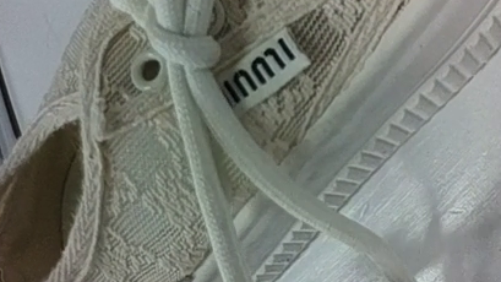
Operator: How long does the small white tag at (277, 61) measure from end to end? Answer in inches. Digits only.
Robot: 0.6
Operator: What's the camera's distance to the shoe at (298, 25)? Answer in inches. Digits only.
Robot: 2.9
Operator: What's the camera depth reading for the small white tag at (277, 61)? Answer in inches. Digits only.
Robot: 2.9
